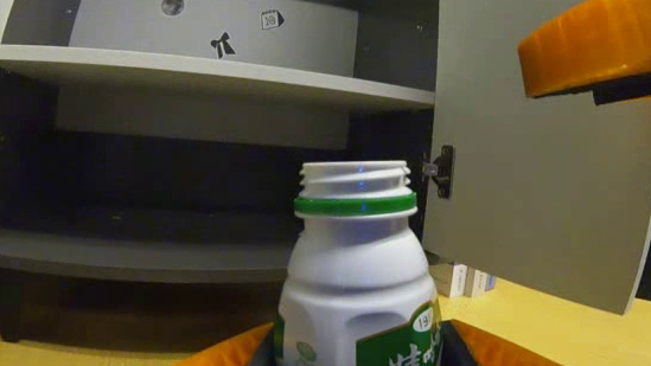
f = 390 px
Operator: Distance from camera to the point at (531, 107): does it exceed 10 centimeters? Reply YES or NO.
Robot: YES.
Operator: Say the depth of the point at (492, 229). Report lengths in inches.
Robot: 13.1 inches.
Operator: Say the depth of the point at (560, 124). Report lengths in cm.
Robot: 26.2 centimeters.
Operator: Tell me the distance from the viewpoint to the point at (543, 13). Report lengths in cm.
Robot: 26.3 centimeters.
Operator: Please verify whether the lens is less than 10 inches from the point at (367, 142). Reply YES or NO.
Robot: NO.
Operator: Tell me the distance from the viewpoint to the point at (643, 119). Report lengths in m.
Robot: 0.192 meters.
